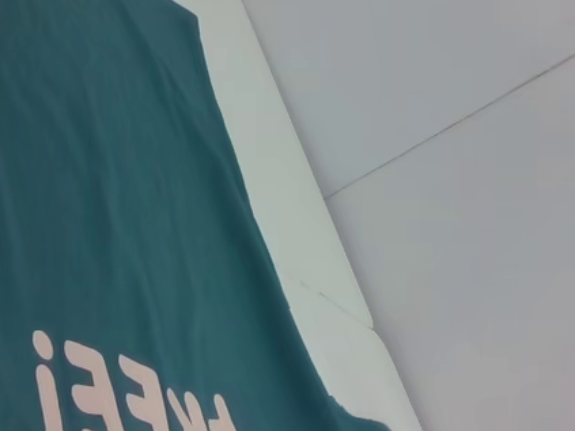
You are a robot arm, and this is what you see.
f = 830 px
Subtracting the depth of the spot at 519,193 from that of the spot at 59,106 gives -464 millimeters.
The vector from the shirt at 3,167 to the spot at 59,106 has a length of 98 millimeters.
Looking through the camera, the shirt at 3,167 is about 375 millimeters away.
